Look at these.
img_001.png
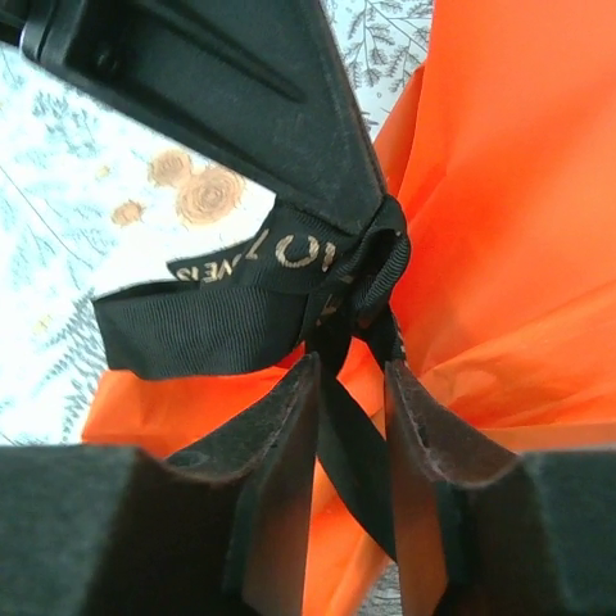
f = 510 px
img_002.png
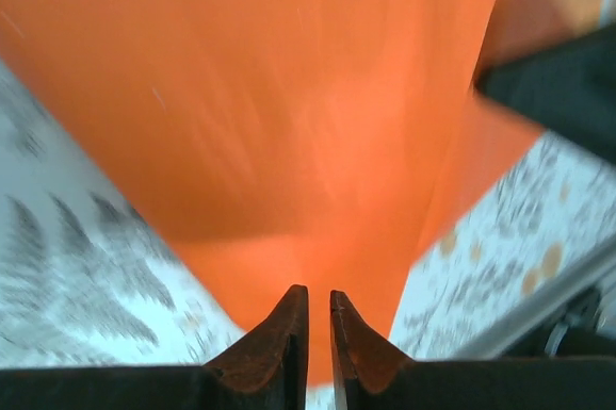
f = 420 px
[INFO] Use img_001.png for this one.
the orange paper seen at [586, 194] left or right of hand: Right
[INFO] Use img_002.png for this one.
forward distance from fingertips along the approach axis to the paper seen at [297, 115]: 8.4 centimetres
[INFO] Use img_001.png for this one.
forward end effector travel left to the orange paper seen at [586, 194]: 8.0 centimetres
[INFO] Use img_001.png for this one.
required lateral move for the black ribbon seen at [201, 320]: Left
